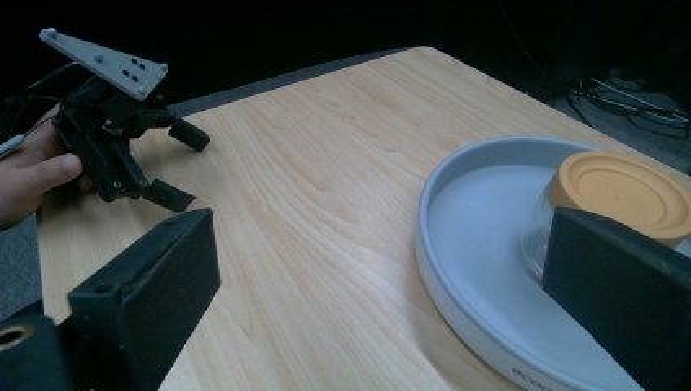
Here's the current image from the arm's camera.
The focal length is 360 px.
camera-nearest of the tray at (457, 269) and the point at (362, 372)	the point at (362, 372)
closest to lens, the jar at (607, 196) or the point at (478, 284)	the jar at (607, 196)
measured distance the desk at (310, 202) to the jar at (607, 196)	9 inches
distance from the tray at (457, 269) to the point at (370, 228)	3 inches
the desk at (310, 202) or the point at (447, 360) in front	the point at (447, 360)
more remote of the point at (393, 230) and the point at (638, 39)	the point at (638, 39)
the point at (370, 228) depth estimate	13 inches
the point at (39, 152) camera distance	12 inches
